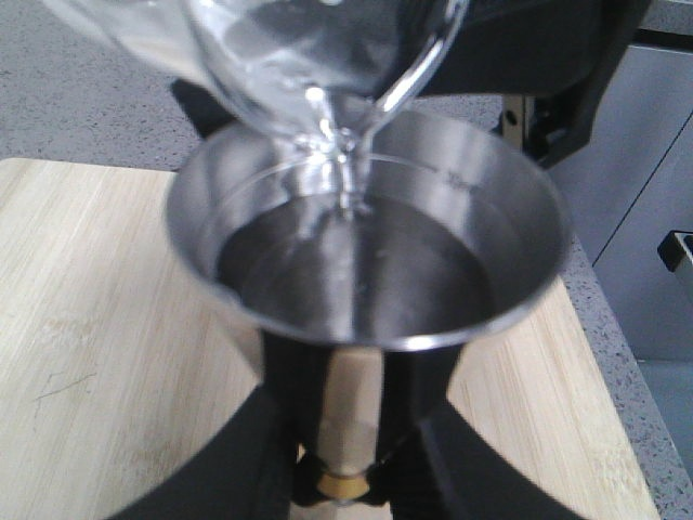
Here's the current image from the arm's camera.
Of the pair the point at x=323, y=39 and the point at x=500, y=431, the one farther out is the point at x=500, y=431.
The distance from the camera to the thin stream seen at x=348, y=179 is 9.0cm.
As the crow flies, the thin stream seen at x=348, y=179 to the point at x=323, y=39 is 2.2cm.
